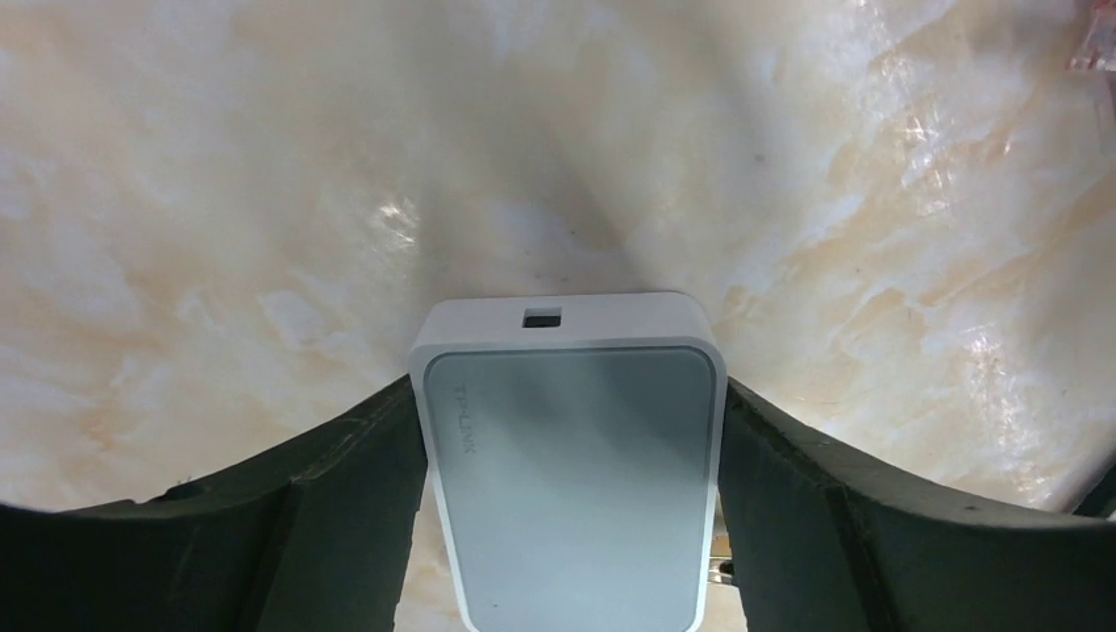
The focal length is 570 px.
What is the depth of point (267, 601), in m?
0.068
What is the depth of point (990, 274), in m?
0.135
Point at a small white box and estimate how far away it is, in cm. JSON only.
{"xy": [567, 382], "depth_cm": 11.9}
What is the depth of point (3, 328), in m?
0.147
